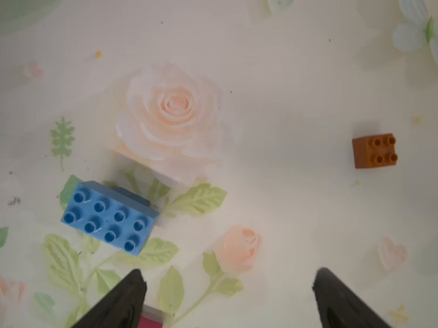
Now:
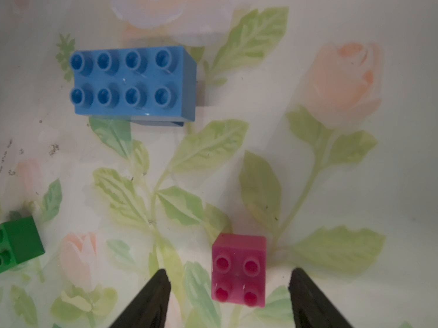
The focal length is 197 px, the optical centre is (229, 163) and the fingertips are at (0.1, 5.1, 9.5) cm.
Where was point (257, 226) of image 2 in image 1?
[160, 316]
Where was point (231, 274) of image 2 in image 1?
out of view
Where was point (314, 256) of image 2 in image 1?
out of view
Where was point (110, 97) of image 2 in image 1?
[94, 230]
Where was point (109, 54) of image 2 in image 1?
[104, 205]
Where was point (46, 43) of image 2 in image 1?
[47, 116]
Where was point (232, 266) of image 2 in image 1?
out of view
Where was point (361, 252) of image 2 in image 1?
out of view
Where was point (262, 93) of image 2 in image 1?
[194, 234]
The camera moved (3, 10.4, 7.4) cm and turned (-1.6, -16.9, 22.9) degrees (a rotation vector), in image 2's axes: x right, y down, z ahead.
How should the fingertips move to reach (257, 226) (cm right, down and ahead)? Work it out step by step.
In image 1: (160, 316)
Lens distortion: small, but non-square pixels can throw off triangulation
Depth ≈ 13.4 cm
Right of the camera ≈ 1.9 cm
Down from the camera ≈ 4.0 cm
Offset = (right, down, depth) - fingertips = (1.9, 4.0, 13.4) - (0.1, 5.1, 9.5) = (1.8, -1.1, 3.9) cm
Would closing now pinch that exact spot? no
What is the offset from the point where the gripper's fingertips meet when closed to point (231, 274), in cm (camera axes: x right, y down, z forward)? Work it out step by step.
In image 1: out of view, so can't triangulate
Depth ≈ 11.4 cm
Right of the camera ≈ 0.1 cm
Down from the camera ≈ 6.0 cm
Offset = (right, down, depth) - fingertips = (0.1, 6.0, 11.4) - (0.1, 5.1, 9.5) = (0.0, 0.9, 1.9) cm
Would closing now pinch that exact spot? maybe
